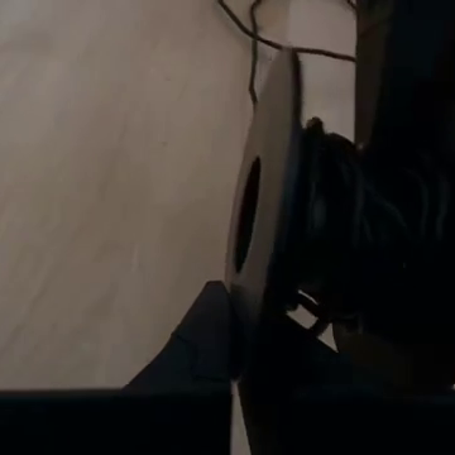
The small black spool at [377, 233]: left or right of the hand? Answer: right
